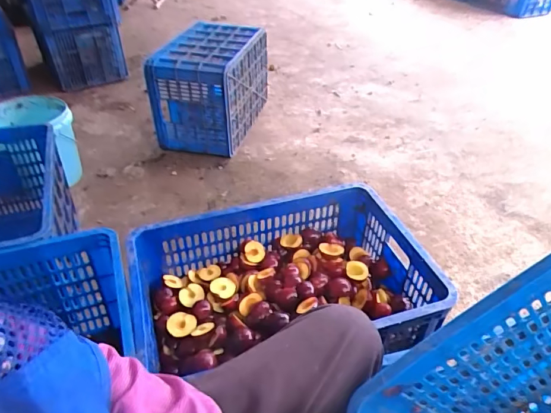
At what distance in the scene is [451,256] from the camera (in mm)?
1211

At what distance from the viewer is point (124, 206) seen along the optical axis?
1410 millimetres

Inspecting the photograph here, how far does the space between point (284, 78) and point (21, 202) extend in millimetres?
1435

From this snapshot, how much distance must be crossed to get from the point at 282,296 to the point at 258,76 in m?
1.217

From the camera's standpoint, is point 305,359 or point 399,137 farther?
point 399,137

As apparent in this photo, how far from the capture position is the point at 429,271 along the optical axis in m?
0.783

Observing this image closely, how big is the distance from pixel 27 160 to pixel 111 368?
1.110 meters

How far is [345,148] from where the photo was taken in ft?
5.485

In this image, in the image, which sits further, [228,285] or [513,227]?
[513,227]

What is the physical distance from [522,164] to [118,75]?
77.37 inches

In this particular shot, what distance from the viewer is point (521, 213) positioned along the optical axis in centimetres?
133.7

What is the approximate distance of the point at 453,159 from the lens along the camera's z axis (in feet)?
5.234

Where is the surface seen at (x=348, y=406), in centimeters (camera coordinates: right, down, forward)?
(8.6, 23.5, 49.4)

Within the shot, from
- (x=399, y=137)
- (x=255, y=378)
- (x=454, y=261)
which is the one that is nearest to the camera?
(x=255, y=378)

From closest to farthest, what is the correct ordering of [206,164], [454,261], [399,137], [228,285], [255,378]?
[255,378] < [228,285] < [454,261] < [206,164] < [399,137]

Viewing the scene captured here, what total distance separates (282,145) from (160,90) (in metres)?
0.508

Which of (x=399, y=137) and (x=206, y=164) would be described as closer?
(x=206, y=164)

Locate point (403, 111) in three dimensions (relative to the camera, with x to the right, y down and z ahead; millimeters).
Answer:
(598, -443, 1966)

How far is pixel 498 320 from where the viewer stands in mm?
473

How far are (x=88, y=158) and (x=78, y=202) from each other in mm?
302

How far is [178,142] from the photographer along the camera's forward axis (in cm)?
162.4

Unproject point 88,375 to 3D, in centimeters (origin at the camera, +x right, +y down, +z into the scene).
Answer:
(-14.4, 13.0, 32.4)

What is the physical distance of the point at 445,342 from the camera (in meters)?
0.476
